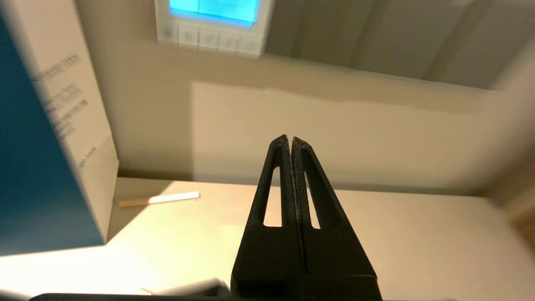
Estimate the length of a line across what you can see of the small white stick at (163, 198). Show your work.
Real size ~ 8.8 cm
Edge pixels: (119, 204), (199, 194)
Size in pixels = sqrt((199 - 119)**2 + (204 - 194)**2) = 81 px
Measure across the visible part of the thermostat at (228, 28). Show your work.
Real size ~ 9.0 cm
Edge pixels: (157, 28), (268, 28)
Size in pixels = 268 - 157 = 111 px
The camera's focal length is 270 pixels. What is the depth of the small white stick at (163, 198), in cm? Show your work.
Depth = focal length * real size / size in pixels = 270 * 8.8 / 81 = 29.3 cm
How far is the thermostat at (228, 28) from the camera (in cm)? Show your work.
Depth = focal length * real size / size in pixels = 270 * 9.0 / 111 = 21.9 cm
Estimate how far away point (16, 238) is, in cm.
23.2
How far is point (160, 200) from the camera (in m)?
0.32
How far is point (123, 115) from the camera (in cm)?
29.7
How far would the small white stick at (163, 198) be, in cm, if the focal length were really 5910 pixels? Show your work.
Depth = focal length * real size / size in pixels = 5910 * 8.8 / 81 = 642.1 cm
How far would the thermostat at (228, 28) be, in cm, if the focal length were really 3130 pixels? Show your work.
Depth = focal length * real size / size in pixels = 3130 * 9.0 / 111 = 253.8 cm
